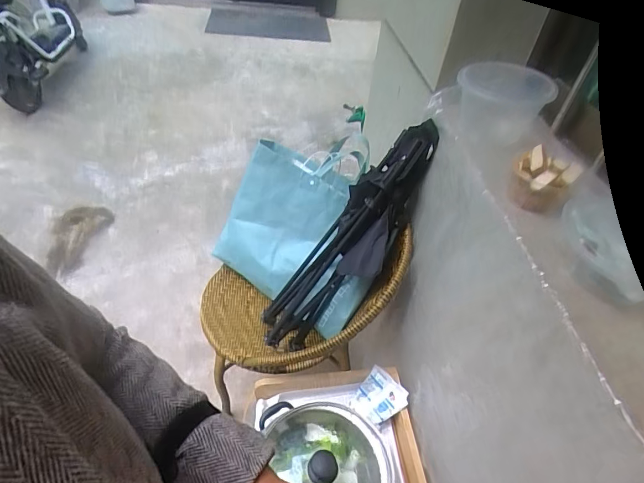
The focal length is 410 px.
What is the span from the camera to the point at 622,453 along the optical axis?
41.4 centimetres

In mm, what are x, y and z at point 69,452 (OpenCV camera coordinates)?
(-110, 92, 180)

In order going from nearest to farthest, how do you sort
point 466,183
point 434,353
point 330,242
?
point 466,183
point 434,353
point 330,242

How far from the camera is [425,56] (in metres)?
1.324

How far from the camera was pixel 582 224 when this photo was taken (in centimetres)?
51.7

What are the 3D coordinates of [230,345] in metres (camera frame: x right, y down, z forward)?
(-0.253, 0.287, 1.143)

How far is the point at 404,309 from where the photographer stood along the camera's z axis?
39.48 inches

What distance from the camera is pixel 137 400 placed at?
0.345 meters

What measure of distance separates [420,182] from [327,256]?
0.302 m

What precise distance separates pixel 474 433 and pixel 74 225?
213.2cm

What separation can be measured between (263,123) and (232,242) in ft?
5.413

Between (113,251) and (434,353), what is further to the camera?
(113,251)

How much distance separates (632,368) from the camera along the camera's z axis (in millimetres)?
456

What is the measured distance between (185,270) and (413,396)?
4.101 feet

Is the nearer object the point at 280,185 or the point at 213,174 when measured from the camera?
the point at 280,185

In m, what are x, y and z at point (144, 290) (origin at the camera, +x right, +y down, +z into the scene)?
(-0.760, 0.209, 1.766)

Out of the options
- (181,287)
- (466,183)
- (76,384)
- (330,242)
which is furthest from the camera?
(181,287)

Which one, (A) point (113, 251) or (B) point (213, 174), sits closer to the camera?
(A) point (113, 251)

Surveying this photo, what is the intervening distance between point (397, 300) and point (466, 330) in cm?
30.9

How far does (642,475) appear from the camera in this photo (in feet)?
1.284

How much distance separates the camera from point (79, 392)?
0.693ft

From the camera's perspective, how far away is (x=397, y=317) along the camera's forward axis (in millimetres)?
1046

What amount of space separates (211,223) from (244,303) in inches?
38.12
